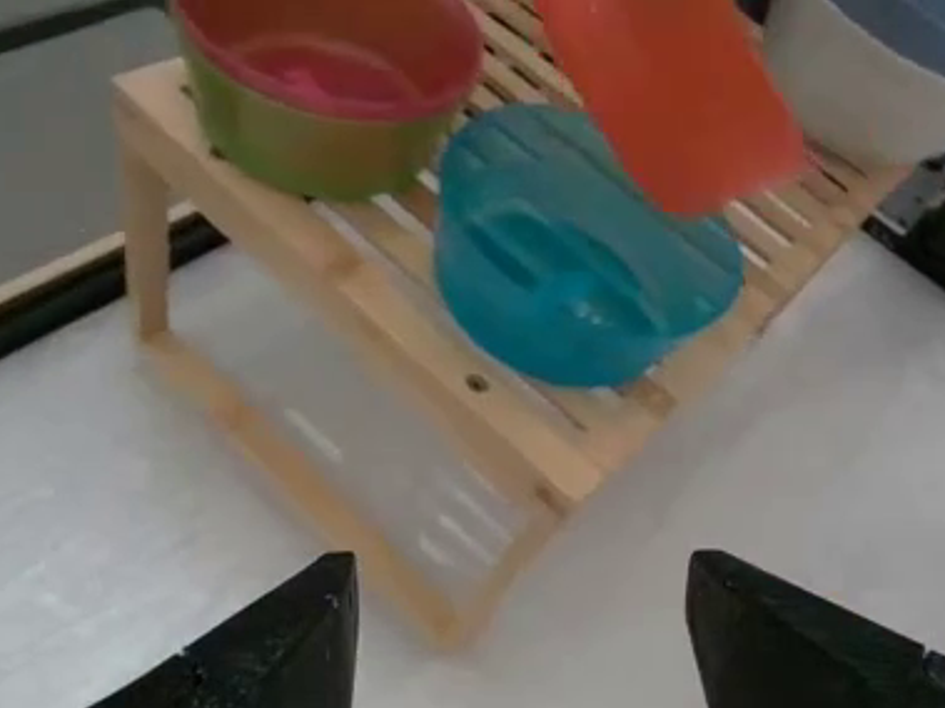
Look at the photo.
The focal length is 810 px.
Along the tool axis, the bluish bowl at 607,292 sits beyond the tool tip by 19.0cm.
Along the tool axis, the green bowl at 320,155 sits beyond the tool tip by 22.1cm.
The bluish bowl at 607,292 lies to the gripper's right.
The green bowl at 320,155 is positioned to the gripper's left.
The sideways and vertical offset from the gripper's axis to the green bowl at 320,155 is 6.0cm to the left and 5.6cm up.
